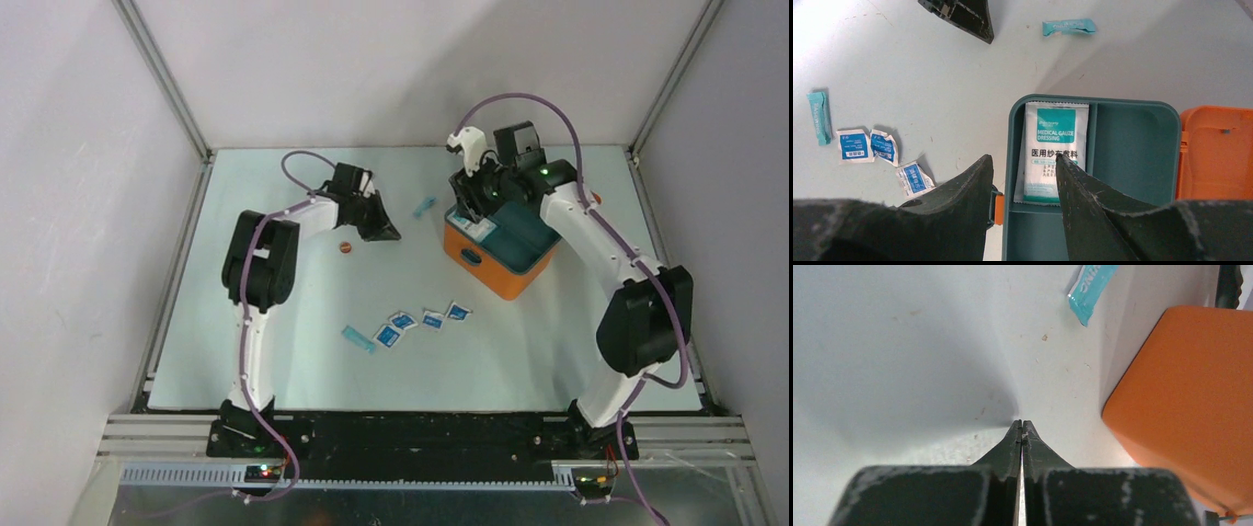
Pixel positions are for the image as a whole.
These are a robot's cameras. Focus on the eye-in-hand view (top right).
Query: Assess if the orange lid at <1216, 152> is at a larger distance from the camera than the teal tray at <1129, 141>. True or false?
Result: true
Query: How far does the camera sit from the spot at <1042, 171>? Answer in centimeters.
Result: 22.5 centimeters
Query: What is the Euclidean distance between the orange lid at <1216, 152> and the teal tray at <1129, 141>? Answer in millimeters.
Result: 124 millimeters
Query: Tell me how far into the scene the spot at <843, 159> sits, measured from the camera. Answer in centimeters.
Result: 33.9 centimeters
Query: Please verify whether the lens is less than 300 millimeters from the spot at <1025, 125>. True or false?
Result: true
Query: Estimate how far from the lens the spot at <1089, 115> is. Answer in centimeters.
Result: 22.4 centimeters
